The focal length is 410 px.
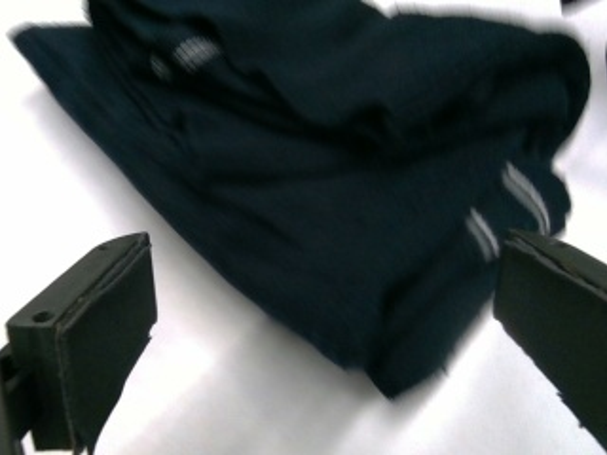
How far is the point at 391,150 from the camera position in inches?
6.03

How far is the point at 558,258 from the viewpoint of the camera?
0.082m

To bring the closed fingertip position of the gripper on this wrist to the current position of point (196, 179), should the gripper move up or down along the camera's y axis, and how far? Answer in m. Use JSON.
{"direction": "up", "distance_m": 0.024}

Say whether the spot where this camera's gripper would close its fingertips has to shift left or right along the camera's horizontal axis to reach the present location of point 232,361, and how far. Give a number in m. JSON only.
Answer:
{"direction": "left", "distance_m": 0.028}

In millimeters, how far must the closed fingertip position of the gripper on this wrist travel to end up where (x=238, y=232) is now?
38

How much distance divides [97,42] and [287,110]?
10.9 centimetres

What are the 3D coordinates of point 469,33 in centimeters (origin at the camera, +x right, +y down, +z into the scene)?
(6.8, -8.0, 17.1)

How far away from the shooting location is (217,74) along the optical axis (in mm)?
172

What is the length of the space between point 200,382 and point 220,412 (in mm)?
12

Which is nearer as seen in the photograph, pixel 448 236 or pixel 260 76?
pixel 448 236

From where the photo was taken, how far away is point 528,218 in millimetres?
158

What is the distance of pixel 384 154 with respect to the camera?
15.5 cm

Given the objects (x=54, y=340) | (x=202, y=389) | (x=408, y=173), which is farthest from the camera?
(x=408, y=173)

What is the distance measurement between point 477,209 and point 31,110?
0.219m

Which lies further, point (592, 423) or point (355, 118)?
point (355, 118)

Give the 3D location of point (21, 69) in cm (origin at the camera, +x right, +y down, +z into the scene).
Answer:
(-16.4, -9.3, 22.8)

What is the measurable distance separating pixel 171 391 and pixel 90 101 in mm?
131

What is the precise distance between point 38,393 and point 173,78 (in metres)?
0.150

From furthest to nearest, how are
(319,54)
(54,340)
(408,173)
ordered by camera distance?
(319,54) → (408,173) → (54,340)

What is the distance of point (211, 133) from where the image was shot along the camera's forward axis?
161mm

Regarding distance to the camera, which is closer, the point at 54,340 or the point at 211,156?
the point at 54,340

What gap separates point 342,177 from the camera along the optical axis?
151 mm

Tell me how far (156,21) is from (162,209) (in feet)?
0.300

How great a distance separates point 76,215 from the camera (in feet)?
0.545

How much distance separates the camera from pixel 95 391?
69mm

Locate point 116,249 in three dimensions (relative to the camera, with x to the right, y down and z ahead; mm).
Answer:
(-40, 5, 86)

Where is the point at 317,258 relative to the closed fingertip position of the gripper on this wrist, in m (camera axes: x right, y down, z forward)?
(0.000, 0.003, 0.013)
